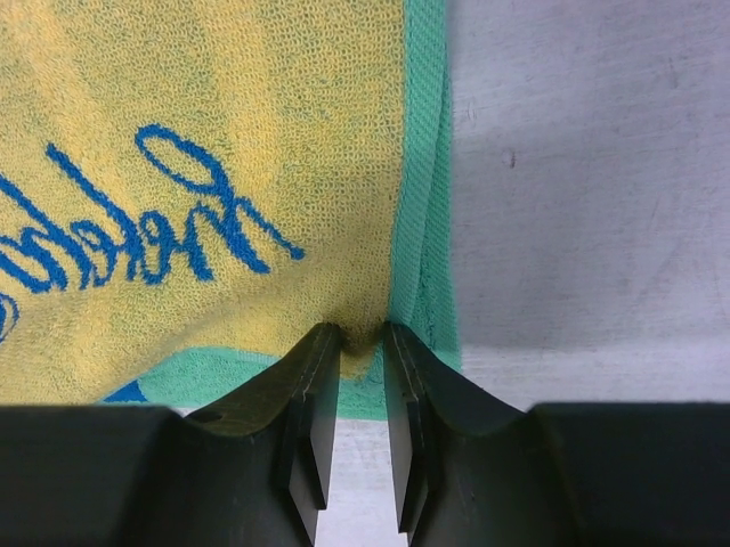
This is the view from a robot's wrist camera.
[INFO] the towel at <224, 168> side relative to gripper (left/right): Left
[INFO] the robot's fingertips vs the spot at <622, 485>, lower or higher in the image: Higher
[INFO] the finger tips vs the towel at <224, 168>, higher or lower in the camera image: Lower
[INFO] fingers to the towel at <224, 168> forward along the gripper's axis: 2 centimeters
